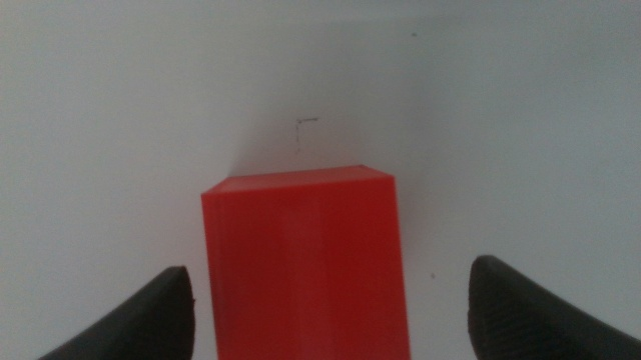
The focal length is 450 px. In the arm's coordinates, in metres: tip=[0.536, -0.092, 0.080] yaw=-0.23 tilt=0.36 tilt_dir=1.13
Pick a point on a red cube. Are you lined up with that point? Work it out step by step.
Red cube: pixel (302, 262)
Going straight down, the gripper lands at: (339, 291)
Gap right in the image: about -0.009 m
Gap up in the image: about 0.008 m
Image right, in the arm's axes = (cos(yaw), sin(yaw)) = (cos(-0.23), sin(-0.23)) = (0.974, -0.228)
Image up, in the arm's axes = (-sin(yaw), cos(yaw)) = (0.228, 0.974)
Move = gap right * image right + gap up * image up = -0.009 * (0.974, -0.228) + 0.008 * (0.228, 0.974) = (-0.007, 0.010) m
Goal = tip + move = (0.536, -0.092) + (-0.007, 0.010) = (0.529, -0.082) m
Length of the move = sqrt((-0.007)^2 + 0.010^2) = 0.012 m
Lined up (within 0.02 m)? 0.012 < 0.02, so yes
